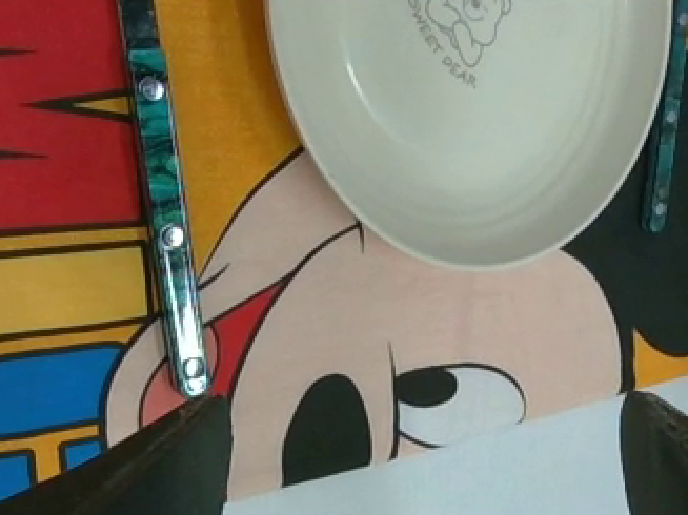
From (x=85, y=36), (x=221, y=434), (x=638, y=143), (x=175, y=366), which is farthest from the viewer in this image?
(x=638, y=143)

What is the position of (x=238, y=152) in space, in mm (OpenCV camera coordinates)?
(-35, -35, 287)

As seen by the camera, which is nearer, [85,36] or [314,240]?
[85,36]

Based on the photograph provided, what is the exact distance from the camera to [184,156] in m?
0.28

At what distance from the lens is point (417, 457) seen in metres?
0.35

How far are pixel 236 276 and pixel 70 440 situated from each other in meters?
0.08

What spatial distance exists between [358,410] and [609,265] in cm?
15.4

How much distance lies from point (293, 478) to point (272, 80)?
0.15 meters

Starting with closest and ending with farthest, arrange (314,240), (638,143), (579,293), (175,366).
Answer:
(175,366) → (314,240) → (638,143) → (579,293)

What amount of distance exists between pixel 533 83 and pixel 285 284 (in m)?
0.14

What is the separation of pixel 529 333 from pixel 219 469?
0.837 feet

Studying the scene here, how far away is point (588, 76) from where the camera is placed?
36.5cm

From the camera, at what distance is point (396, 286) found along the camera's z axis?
33.0 cm

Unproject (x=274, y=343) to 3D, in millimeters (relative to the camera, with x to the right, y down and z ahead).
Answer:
(-25, 32, 305)

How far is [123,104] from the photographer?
26.5 centimetres

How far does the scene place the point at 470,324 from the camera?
0.35m

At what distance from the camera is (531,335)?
376mm

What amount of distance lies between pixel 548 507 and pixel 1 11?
323 mm

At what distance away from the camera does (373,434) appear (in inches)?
13.19

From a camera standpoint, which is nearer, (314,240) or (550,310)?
(314,240)

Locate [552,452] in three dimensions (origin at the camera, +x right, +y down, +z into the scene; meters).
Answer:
(0.104, 0.098, 0.399)

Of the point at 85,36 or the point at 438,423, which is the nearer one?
the point at 85,36

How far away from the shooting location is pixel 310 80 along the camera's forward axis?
0.28 m
